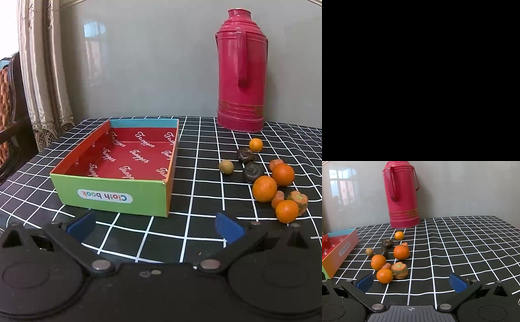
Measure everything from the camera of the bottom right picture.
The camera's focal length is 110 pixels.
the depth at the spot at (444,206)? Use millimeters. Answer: 626
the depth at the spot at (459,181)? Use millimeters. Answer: 566
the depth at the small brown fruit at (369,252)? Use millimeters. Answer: 314
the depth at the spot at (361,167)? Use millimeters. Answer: 511
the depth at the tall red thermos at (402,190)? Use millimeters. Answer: 452
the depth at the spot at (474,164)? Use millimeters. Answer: 518
